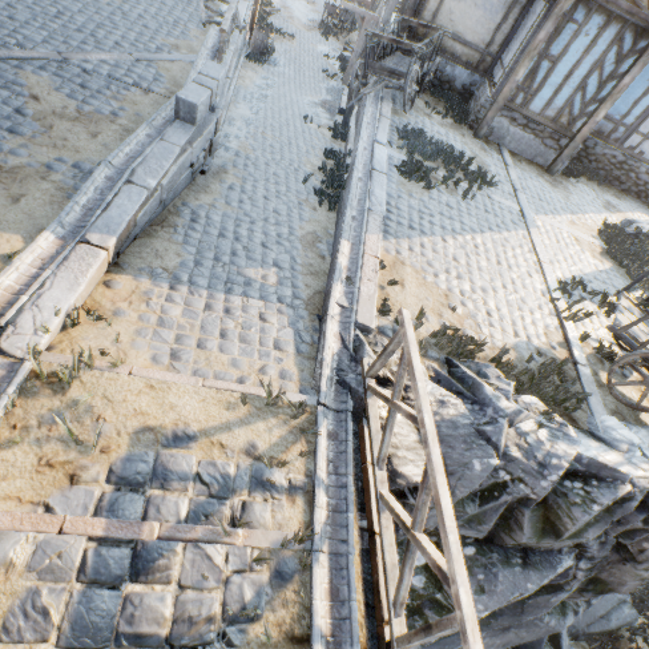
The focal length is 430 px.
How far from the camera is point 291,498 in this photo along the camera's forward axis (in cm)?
412

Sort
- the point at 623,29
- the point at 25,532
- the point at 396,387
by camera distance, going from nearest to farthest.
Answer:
the point at 25,532
the point at 396,387
the point at 623,29

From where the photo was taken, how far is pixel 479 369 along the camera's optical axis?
246 inches

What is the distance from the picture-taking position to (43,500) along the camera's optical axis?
339 cm

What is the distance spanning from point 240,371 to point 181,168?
4.23m

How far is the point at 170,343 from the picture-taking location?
16.1 feet

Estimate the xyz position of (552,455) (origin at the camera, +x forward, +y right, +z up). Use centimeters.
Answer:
(568, 302, -174)

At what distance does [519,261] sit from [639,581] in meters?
6.13

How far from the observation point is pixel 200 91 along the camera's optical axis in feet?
25.4

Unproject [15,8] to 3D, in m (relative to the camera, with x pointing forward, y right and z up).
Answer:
(8.41, -6.15, 6.27)

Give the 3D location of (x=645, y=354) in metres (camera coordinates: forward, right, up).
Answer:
(6.59, 4.91, -0.46)

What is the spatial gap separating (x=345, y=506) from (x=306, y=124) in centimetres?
1362

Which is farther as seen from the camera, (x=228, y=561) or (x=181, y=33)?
(x=181, y=33)

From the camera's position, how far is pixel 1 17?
8.02 meters

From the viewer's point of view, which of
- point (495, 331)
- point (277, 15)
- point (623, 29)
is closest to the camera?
point (495, 331)

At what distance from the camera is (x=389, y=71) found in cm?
1220

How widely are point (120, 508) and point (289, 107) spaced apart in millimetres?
15481

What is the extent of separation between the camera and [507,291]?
8.16 meters

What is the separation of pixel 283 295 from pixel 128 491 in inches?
139

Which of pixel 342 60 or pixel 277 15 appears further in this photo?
pixel 277 15

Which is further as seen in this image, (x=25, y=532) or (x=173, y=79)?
(x=173, y=79)

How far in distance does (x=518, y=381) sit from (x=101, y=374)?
5743mm

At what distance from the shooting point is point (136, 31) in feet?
31.7
